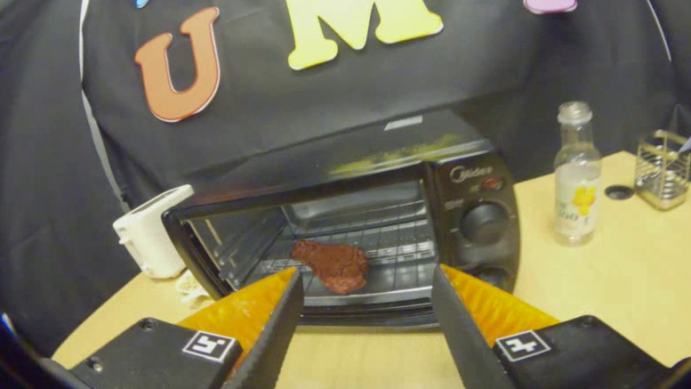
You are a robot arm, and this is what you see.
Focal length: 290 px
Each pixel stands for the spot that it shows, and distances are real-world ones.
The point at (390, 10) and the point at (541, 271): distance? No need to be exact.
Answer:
about 57 cm
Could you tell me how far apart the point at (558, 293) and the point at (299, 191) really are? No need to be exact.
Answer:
about 29 cm
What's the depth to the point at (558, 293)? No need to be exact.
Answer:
about 23 cm
